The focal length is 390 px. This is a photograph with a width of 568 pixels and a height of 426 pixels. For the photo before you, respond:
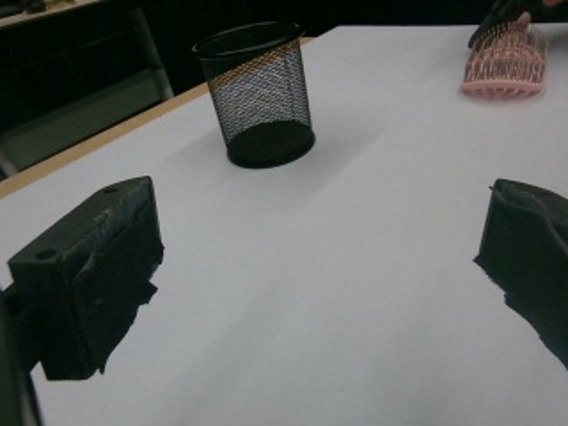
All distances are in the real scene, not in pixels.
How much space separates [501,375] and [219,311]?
0.140 meters

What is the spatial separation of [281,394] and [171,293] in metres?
0.097

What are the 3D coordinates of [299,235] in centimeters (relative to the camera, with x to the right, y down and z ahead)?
(1.0, 1.5, 25.5)

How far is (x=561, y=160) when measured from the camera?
0.269m

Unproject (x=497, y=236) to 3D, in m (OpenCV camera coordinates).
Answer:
(0.051, 0.006, 0.090)

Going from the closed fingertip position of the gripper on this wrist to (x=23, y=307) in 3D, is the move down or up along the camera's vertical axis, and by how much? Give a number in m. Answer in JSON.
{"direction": "down", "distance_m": 0.021}

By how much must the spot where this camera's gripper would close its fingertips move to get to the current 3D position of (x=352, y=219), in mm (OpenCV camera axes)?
(38, 9, 151)

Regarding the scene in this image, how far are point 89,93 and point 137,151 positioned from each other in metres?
1.501

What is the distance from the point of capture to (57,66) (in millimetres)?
1561

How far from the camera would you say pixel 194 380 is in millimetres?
183

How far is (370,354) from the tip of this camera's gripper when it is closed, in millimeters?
104

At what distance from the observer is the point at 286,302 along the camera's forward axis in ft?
0.692

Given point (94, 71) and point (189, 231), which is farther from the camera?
point (94, 71)

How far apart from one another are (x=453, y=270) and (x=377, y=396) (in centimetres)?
8.4

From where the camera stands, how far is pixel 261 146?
323mm

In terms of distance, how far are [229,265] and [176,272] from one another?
1.38 inches

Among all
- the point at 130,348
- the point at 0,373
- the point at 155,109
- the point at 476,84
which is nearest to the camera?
the point at 0,373

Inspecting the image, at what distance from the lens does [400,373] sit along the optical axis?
16.7cm

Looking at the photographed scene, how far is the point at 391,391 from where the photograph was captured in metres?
0.162

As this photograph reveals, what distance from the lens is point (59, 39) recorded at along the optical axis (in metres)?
1.546

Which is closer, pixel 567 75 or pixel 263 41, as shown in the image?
pixel 263 41

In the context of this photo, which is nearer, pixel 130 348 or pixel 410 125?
pixel 130 348

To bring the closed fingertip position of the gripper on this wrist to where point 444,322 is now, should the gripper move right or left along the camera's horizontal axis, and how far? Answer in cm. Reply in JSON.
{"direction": "right", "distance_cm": 7.0}

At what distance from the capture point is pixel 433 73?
0.440m

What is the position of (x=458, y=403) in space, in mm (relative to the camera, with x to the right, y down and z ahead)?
(70, 77, 152)

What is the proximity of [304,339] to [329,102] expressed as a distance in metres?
0.306

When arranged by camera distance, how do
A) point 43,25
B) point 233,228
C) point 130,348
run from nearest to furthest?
point 130,348 < point 233,228 < point 43,25
